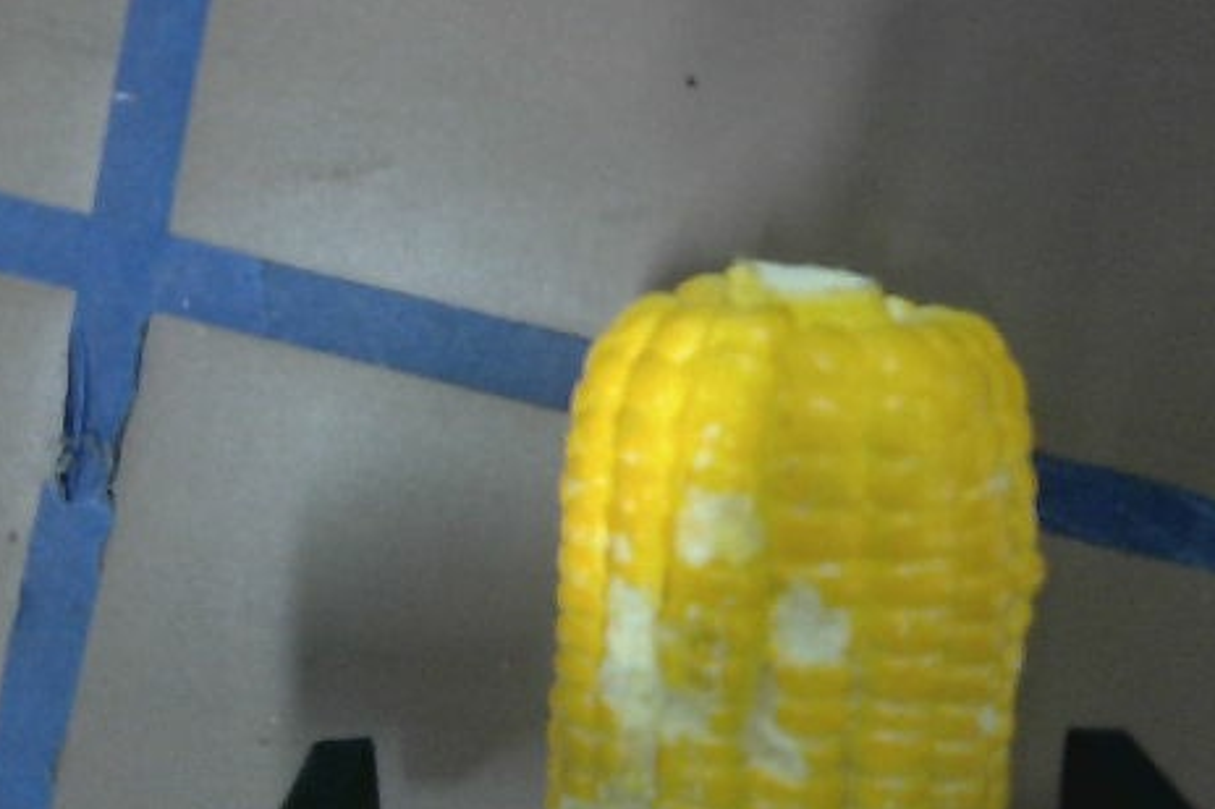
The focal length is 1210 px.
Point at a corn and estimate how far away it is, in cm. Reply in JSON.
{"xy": [799, 561], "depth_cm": 11.6}
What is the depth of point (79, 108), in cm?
15.4
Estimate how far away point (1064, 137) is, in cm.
15.2
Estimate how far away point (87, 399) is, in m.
0.158
